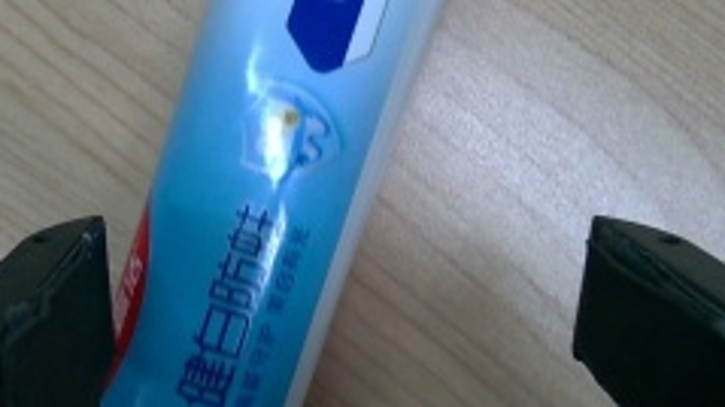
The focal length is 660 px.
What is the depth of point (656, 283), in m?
0.076
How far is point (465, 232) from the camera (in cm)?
13.5
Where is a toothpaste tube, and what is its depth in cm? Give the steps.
Pixel: (298, 159)
Opposite edges: (157, 163), (360, 236)
Span in the image = √((360 − 157)² + (236 − 163)²) = 216 px
True span ≈ 3.7 cm
Depth = focal length × true span / span in the image = 660 × 3.7 / 216 = 11.3 cm
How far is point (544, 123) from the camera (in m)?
0.134
